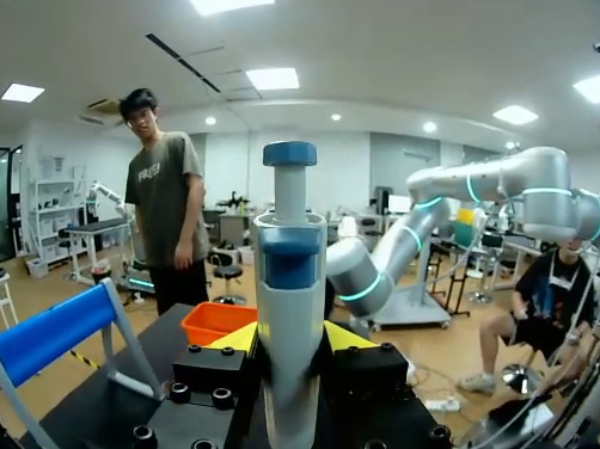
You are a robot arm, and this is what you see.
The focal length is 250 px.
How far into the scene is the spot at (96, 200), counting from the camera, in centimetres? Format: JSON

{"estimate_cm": 221}

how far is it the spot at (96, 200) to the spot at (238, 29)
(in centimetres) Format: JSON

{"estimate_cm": 236}

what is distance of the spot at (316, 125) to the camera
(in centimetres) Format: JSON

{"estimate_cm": 500}

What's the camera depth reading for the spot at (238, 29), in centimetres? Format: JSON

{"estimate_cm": 169}

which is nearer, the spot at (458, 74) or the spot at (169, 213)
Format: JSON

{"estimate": "spot at (169, 213)"}

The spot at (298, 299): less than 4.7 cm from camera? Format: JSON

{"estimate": false}

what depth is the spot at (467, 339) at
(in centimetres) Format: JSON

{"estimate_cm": 176}

